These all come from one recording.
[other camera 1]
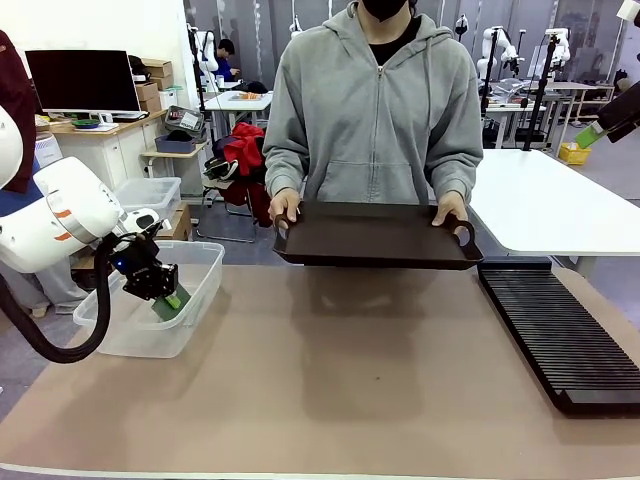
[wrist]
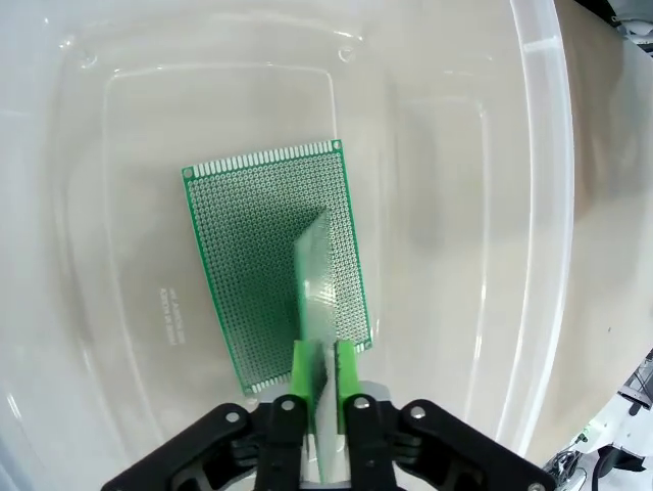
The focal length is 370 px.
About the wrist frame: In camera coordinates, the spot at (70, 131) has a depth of five inches.
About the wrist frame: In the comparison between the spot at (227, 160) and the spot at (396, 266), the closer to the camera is the spot at (227, 160).
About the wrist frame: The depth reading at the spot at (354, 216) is eight inches.
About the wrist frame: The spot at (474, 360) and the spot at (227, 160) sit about nine inches from each other.
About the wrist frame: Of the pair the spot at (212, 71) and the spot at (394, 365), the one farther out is the spot at (394, 365).
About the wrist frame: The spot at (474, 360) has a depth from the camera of ten inches.
